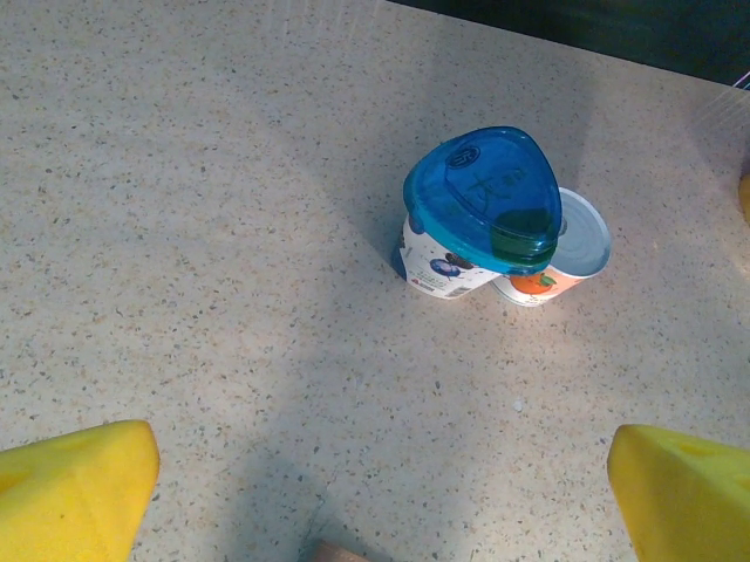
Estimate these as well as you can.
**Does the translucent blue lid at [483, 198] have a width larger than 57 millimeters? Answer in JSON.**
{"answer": true}

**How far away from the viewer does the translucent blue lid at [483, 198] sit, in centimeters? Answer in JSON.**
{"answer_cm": 25.7}

